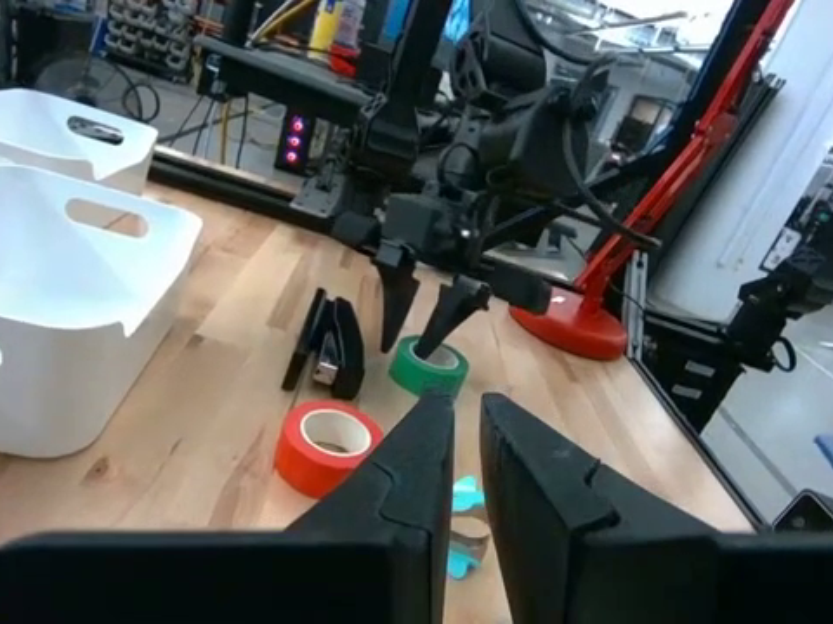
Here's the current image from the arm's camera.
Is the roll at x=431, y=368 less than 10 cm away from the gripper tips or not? no
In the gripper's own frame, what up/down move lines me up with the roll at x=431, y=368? down: 13.0 cm
